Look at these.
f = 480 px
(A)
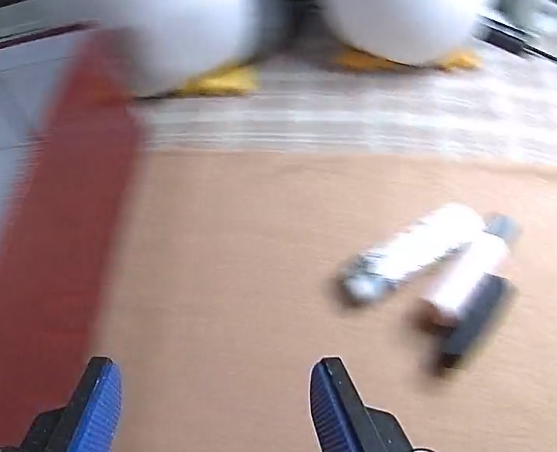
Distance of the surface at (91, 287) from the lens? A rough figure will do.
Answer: 10 inches
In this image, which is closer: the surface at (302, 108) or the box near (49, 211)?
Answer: the box near (49, 211)
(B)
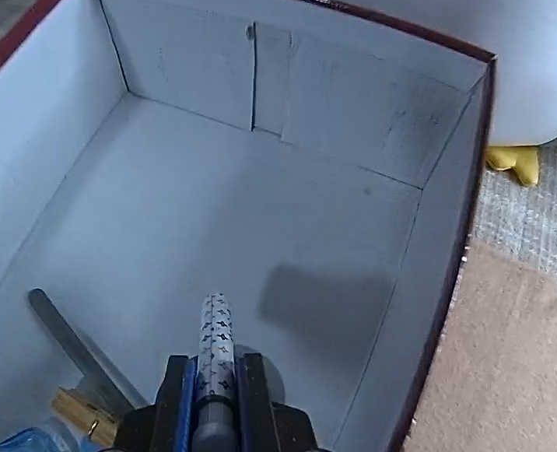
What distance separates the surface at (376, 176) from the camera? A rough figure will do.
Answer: 10 inches
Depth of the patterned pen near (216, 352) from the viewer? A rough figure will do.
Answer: 5 inches
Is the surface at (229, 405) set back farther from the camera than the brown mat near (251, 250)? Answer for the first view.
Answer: no
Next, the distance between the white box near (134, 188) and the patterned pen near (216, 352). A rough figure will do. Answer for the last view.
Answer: 6 inches
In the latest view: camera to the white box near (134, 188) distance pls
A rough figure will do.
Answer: 10 inches
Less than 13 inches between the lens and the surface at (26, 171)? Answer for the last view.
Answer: yes
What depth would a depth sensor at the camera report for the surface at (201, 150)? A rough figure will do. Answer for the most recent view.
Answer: 10 inches
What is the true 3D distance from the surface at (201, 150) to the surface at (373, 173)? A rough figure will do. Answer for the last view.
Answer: 4 inches
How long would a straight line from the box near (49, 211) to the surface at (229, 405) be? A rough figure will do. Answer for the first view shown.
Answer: 5 inches
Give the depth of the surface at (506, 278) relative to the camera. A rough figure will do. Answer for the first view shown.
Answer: 9 inches
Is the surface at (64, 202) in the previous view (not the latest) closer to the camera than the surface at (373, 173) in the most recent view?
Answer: yes
